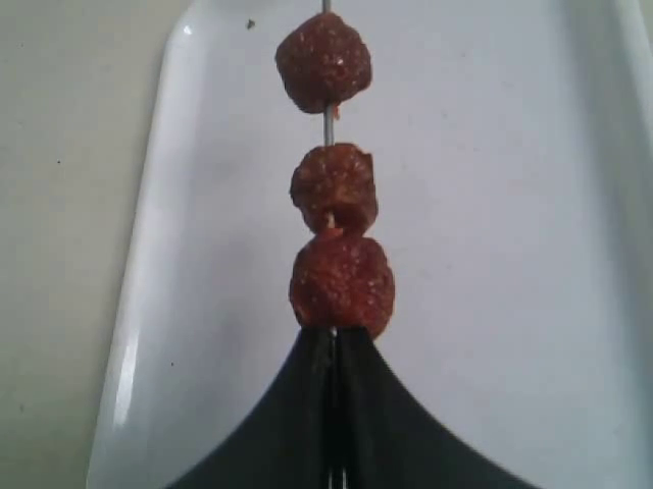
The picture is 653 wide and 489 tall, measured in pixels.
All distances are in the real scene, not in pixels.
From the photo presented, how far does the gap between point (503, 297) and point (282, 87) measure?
0.13 metres

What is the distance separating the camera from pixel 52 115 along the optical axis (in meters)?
0.28

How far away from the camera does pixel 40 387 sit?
21.5cm

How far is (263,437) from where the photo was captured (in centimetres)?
7.3

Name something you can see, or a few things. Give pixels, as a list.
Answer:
- metal skewer [328,127]

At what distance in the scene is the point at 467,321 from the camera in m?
0.15

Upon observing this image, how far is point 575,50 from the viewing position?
0.17m

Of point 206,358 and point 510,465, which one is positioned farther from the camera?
point 206,358

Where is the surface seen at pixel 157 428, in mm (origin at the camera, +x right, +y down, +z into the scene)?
(-60, 73, 182)

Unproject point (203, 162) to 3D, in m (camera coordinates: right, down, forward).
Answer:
(-0.053, -0.027, 0.219)

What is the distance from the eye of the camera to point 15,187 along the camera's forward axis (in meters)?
0.27

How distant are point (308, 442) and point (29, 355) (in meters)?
0.20

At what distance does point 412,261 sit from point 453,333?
0.03 metres

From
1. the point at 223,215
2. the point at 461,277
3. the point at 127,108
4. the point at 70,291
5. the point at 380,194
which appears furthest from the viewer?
the point at 127,108

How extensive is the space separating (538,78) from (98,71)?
228 millimetres

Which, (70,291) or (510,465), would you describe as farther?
(70,291)

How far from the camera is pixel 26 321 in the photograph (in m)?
0.23

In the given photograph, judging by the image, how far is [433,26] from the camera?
0.20 meters
